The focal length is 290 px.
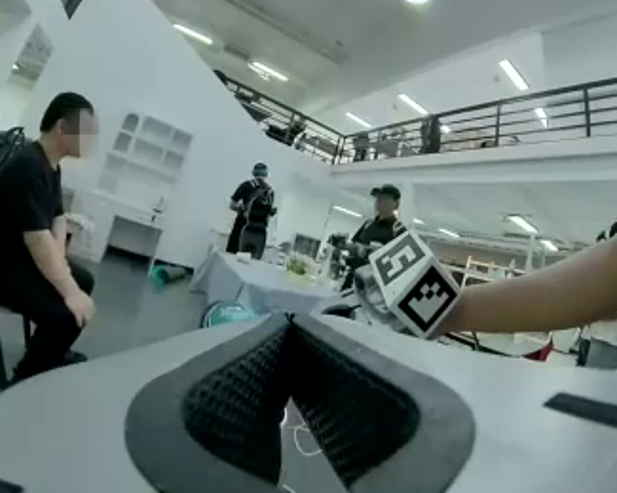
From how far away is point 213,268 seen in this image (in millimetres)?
2309

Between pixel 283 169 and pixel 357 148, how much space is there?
11.384ft

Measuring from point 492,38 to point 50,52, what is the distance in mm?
8668

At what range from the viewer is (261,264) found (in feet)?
7.870

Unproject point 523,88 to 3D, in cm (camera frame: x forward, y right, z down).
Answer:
(614.8, 612.3, -406.2)

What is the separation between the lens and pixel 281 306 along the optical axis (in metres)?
1.774

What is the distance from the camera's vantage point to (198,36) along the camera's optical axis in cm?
773.5

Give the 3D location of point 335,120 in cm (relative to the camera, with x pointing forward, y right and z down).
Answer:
(1097.0, 115.8, -516.6)

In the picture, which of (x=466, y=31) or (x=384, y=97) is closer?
(x=466, y=31)

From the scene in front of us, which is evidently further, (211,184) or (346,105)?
(346,105)

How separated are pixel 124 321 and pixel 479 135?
6602 mm

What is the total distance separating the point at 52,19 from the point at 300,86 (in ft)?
28.654

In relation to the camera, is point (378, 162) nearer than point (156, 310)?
No

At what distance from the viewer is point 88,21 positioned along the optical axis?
280.1 cm

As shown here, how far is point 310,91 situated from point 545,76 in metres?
7.885

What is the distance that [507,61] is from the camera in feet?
17.814

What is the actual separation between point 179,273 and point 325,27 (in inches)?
283.51

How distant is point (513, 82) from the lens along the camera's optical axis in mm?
6084

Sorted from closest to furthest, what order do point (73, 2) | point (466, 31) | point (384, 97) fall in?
point (73, 2) < point (466, 31) < point (384, 97)

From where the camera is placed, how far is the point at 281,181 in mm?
5466

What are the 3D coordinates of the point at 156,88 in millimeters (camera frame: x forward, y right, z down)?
(3611, -2380, -2378)

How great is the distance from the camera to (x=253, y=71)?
9.154 meters

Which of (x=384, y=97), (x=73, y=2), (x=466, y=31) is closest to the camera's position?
(x=73, y=2)
